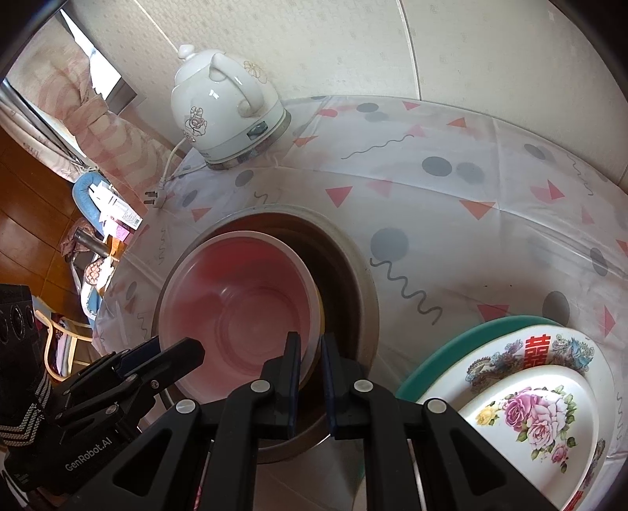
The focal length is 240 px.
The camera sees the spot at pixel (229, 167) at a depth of 313 mm.
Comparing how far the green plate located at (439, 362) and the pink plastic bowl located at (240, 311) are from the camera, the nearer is the green plate.
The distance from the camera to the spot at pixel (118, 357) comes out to 131 mm.
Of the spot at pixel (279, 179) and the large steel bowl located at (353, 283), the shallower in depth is the large steel bowl located at (353, 283).
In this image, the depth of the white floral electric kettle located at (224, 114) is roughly 238 mm.
